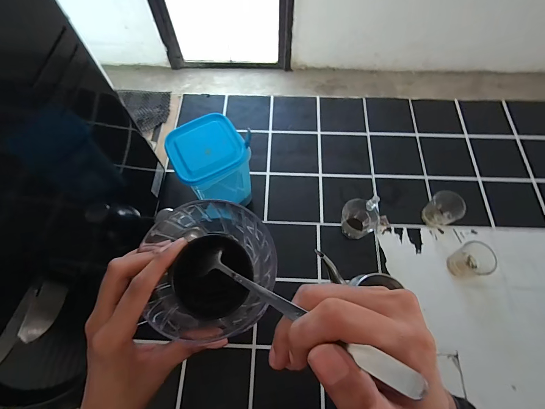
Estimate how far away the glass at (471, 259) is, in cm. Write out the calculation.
Edge pixels: (446, 260), (497, 261)
Real span ≈ 8.1 cm
Span in the image = √((497 - 446)² + (261 - 260)²) = 51 px
Focal length ≈ 290 px
Depth = focal length × real span / span in the image = 290 × 8.1 / 51 = 46.1 cm
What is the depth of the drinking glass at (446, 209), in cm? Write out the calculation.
Edge pixels: (422, 209), (466, 209)
Real span ≈ 7.6 cm
Span in the image = 466 - 422 = 44 px
Depth = focal length × real span / span in the image = 290 × 7.6 / 44 = 50.1 cm
